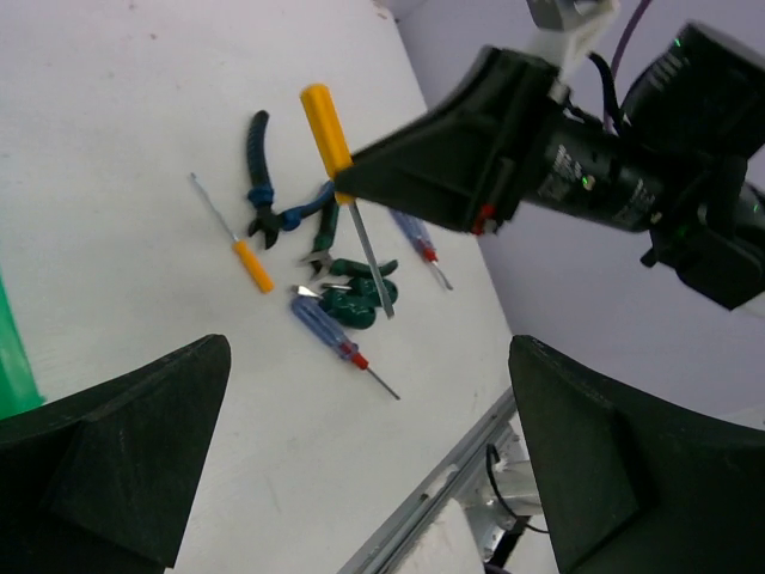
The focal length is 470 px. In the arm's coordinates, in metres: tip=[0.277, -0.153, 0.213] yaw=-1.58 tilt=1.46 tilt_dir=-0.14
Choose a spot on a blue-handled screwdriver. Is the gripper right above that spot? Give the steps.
Blue-handled screwdriver: at (320, 324)
Where the gripper would land: (89, 441)
Error right in the image ≈ 0.164 m
Error up in the image ≈ 0.134 m
Image right, in the arm's axes = (cos(yaw), sin(yaw)) = (cos(-1.58), sin(-1.58)) = (-0.009, -1.000)
Image up, in the arm's axes = (-sin(yaw), cos(yaw)) = (1.000, -0.009)
Move = error right * image right + error up * image up = 0.164 * (-0.009, -1.000) + 0.134 * (1.000, -0.009) = (0.133, -0.165) m
New position = tip + move = (0.277, -0.153) + (0.133, -0.165) = (0.410, -0.318) m
Length of the move = sqrt(0.133^2 + (-0.165)^2) = 0.212 m
Lined up (within 0.02 m)? 0.212 >= 0.02, so no
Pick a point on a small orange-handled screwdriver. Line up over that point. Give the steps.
Small orange-handled screwdriver: at (252, 267)
Where the gripper would land: (89, 441)
Error right in the image ≈ 0.084 m
Error up in the image ≈ 0.160 m
Image right, in the arm's axes = (cos(yaw), sin(yaw)) = (cos(-1.58), sin(-1.58)) = (-0.009, -1.000)
Image up, in the arm's axes = (-sin(yaw), cos(yaw)) = (1.000, -0.009)
Move = error right * image right + error up * image up = 0.084 * (-0.009, -1.000) + 0.160 * (1.000, -0.009) = (0.159, -0.085) m
New position = tip + move = (0.277, -0.153) + (0.159, -0.085) = (0.436, -0.238) m
Length of the move = sqrt(0.159^2 + (-0.085)^2) = 0.180 m
Lined up to begin with (within 0.02 m)? 0.180 >= 0.02, so no
